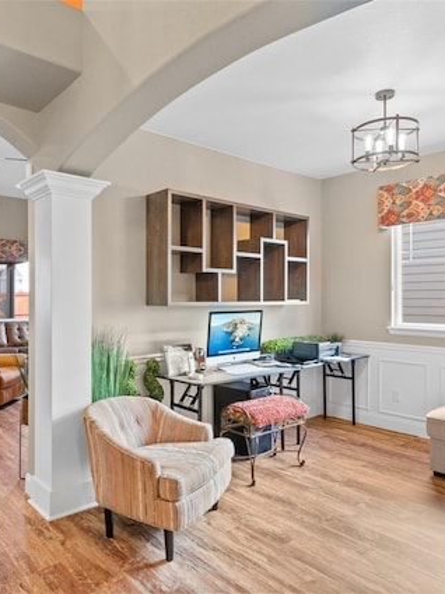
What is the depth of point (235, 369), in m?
3.877
